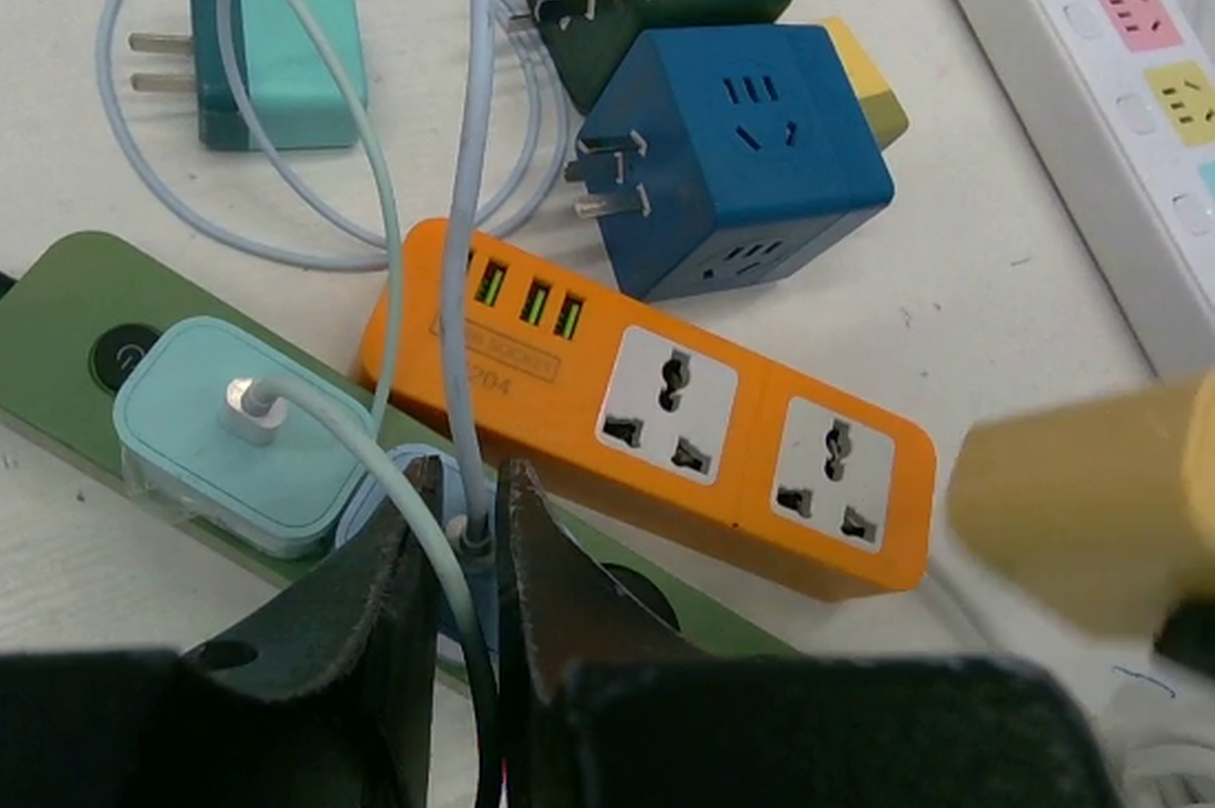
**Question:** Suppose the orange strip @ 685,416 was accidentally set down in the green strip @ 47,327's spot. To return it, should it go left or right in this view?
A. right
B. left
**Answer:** A. right

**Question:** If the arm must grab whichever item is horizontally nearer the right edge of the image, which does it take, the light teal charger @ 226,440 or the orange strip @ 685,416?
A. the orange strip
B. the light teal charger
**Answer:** A. the orange strip

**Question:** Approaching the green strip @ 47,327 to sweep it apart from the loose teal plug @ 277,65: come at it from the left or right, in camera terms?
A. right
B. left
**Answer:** A. right

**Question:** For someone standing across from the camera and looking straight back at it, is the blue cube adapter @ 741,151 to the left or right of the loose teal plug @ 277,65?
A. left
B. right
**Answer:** A. left

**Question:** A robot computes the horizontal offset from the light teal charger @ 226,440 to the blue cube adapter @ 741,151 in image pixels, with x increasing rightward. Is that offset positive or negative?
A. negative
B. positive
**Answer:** B. positive

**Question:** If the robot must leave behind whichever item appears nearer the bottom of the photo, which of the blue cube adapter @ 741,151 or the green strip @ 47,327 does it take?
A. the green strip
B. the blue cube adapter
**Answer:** B. the blue cube adapter

